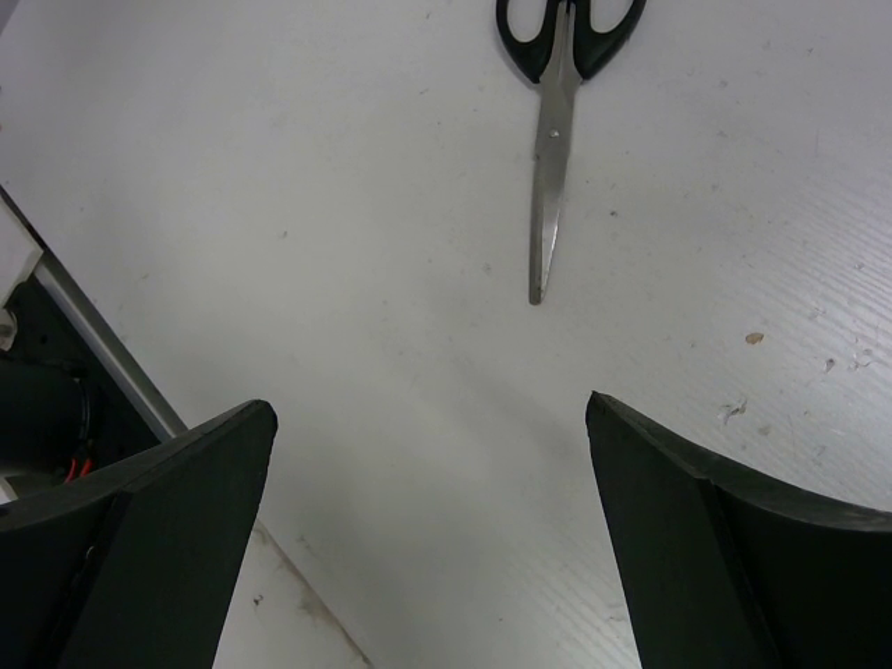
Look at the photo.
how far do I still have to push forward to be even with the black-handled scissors 16.1 cm.
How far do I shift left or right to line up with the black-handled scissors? 5.7 cm right.
